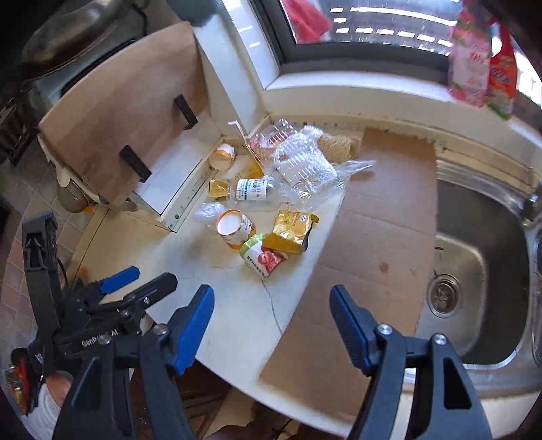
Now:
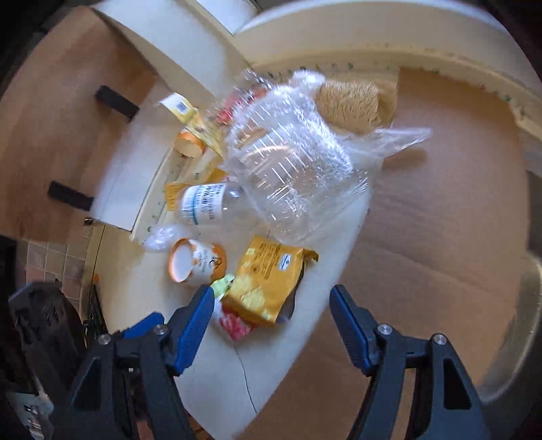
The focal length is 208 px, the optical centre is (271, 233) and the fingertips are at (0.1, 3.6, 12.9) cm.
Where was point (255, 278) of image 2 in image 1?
[287, 225]
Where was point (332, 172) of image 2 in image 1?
[327, 176]
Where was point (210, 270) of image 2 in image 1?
[249, 230]
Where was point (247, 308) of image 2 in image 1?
[285, 238]
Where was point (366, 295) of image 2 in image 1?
[346, 234]
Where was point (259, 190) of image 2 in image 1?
[289, 183]
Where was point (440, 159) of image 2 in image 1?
[384, 175]
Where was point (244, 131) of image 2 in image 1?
[282, 153]
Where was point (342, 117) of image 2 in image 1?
[330, 154]
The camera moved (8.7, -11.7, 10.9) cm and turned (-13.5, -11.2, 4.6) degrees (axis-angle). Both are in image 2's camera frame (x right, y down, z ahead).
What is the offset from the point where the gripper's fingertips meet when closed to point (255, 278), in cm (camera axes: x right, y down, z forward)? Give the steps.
Match in image 1: (287, 225)
Lens distortion: small
Corrected for the turn = (287, 225) rotated by (13.5, 11.2, -4.6) degrees = (328, 170)
Parallax in y = 170 − 278 = -108 px
Pixels from centre = 170 − 233 = -63 px
Depth = (focal length × move down − pixels from centre × move ahead) ÷ parallax = (208 × (-11.7) − (-63) × 10.9) ÷ (-108) = (-2433.6 − (-686.7)) ÷ (-108) = -1746.9 ÷ (-108) = 16.2 cm
Right of the camera = (x − centre x) × depth ÷ focal length = (255 − 271) × 16.2 ÷ 208 = -1.2 cm
Down from the camera = (y − centre y) × depth ÷ focal length = (278 − 233) × 16.2 ÷ 208 = 3.5 cm
From the fingertips = (right, down, depth) − fingertips = (-1.2, 3.5, 16.2) − (0.1, 3.6, 12.9) = (-1.3, -0.1, 3.3) cm
Between the fingers? no
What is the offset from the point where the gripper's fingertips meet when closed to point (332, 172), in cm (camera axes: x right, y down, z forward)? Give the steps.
Match in image 1: (327, 176)
Lens distortion: too large to triangulate
Depth ≈ 13.9 cm
Right of the camera ≈ 4.3 cm
Down from the camera ≈ -4.3 cm
From the fingertips = (right, down, depth) − fingertips = (4.3, -4.3, 13.9) − (0.1, 3.6, 12.9) = (4.2, -7.9, 1.0) cm
Between the fingers? no
